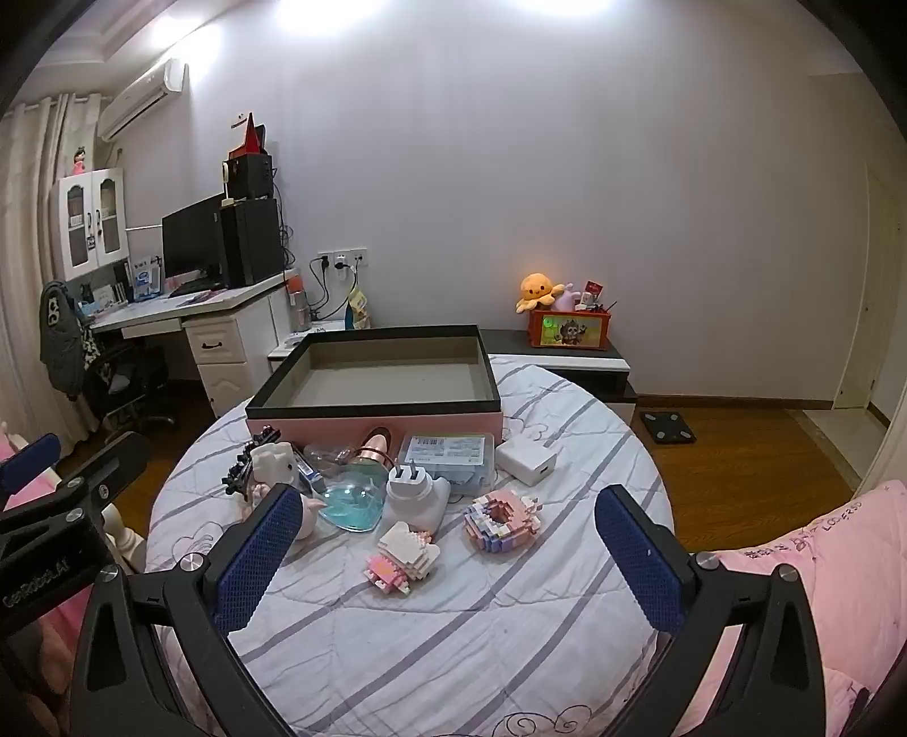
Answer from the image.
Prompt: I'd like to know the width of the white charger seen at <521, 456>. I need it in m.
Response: 0.06 metres.

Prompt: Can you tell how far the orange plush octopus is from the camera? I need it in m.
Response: 1.33 metres.

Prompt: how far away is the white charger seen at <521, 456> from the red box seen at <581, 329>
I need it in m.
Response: 1.16 metres.

